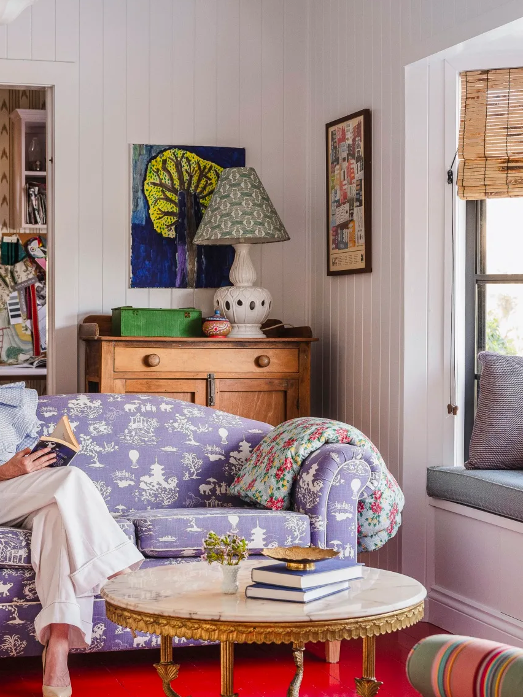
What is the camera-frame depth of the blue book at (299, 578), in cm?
303.9
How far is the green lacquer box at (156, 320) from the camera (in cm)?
541.0
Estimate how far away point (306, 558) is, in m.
3.094
